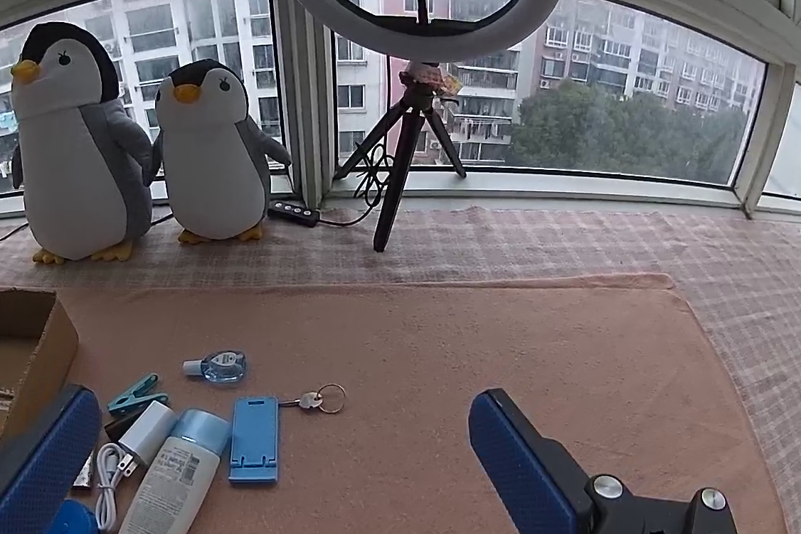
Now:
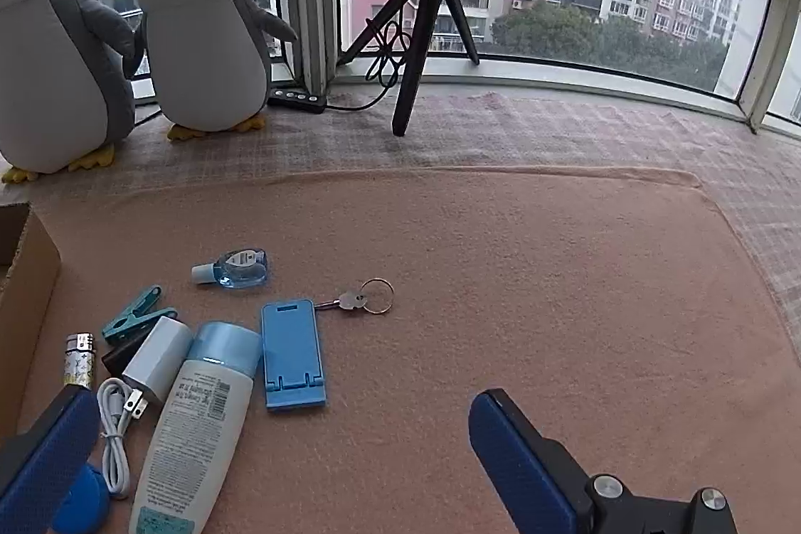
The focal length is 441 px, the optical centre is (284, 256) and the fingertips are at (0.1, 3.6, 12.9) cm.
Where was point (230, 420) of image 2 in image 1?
[197, 486]
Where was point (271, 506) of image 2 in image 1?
out of view
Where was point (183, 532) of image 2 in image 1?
out of view
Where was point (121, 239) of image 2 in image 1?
[130, 330]
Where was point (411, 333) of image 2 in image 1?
[356, 430]
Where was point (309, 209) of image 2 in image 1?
[287, 318]
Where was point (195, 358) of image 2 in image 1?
[176, 435]
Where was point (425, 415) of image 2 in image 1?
[356, 498]
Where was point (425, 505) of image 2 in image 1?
out of view
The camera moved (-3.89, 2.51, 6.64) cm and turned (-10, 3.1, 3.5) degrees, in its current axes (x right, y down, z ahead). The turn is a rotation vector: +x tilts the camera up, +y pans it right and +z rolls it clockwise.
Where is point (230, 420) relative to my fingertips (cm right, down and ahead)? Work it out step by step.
Same point in image 1: (197, 486)
Lens distortion: too large to triangulate
Depth by eye ≈ 22.8 cm
Right of the camera ≈ -3.0 cm
Down from the camera ≈ 9.0 cm
Offset = (right, down, depth) - fingertips = (-3.0, 9.0, 22.8) - (0.1, 3.6, 12.9) = (-3.1, 5.4, 9.9) cm
Between the fingers? no
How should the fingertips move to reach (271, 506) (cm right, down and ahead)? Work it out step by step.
Same point in image 1: out of view, so can't triangulate
Depth by eye ≈ 21.4 cm
Right of the camera ≈ -0.7 cm
Down from the camera ≈ 13.7 cm
Offset = (right, down, depth) - fingertips = (-0.7, 13.7, 21.4) - (0.1, 3.6, 12.9) = (-0.8, 10.1, 8.5) cm
Between the fingers? no
